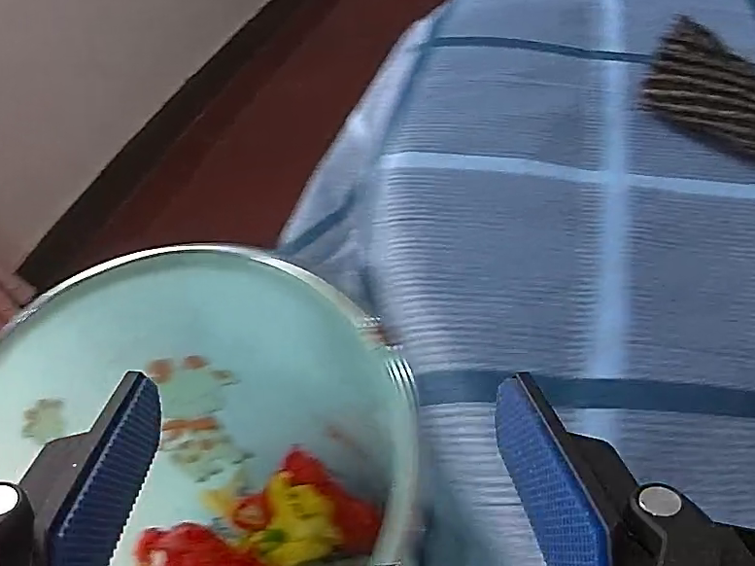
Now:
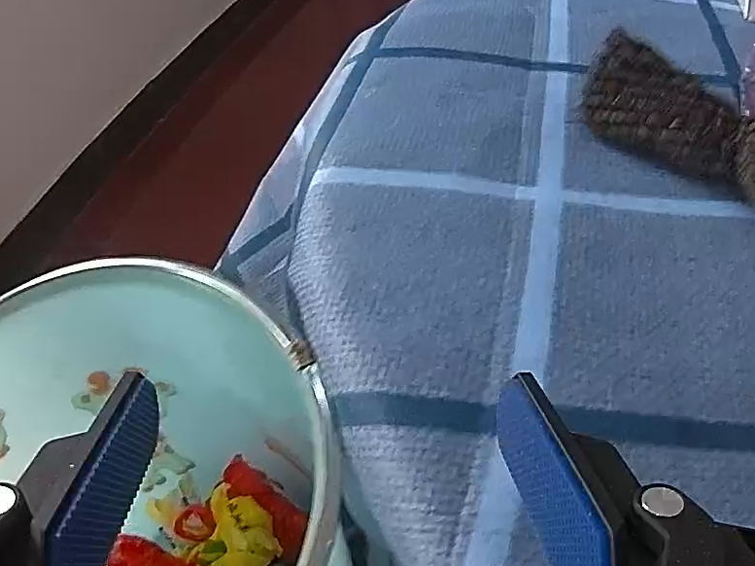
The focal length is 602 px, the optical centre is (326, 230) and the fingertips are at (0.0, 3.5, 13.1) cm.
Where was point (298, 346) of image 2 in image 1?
[381, 327]
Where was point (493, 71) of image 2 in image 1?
[552, 60]
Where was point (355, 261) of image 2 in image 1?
[434, 243]
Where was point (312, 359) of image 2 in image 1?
[395, 339]
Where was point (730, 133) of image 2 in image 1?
out of view
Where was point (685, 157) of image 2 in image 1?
[745, 143]
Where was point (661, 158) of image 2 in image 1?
[722, 144]
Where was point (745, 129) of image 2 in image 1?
out of view
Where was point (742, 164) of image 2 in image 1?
out of view
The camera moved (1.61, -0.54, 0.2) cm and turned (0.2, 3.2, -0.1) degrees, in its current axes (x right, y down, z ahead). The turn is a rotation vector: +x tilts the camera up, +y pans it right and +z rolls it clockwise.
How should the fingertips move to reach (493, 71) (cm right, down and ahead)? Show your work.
Same point in image 1: (552, 60)
Lens distortion: too large to triangulate
Estimated depth ≈ 29.8 cm
Right of the camera ≈ 8.7 cm
Down from the camera ≈ -8.3 cm
From the fingertips = (right, down, depth) - fingertips = (8.7, -8.3, 29.8) - (0.0, 3.5, 13.1) = (8.7, -11.8, 16.7) cm
Would the fingertips close on that exact spot? no
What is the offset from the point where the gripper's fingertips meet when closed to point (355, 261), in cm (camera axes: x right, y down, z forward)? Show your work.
Same point in image 1: (434, 243)
Lens distortion: small
Corrected for the turn = (434, 243) rotated by (-0.2, -3.2, 0.1) degrees = (400, 245)
Shift in x = 400 - 355 = 45 px
Pixels from centre = 400 - 326 = 74 px
Depth = (focal length * move right - pixels from centre * move ahead) / shift = (602 * 1.61 - 74 * 0.2) / 45 = (969.22 - 14.8) / 45 = 954.42 / 45 = 21.2 cm
Right of the camera = (x - centre x) * depth / focal length = (355 - 326) * 21.2 / 602 = 1.0 cm
Down from the camera = (y - centre y) * depth / focal length = (261 - 230) * 21.2 / 602 = 1.1 cm
From the fingertips = (right, down, depth) - fingertips = (1.0, 1.1, 21.2) - (0.0, 3.5, 13.1) = (1.0, -2.4, 8.1) cm
Would the fingertips close on that exact spot? no
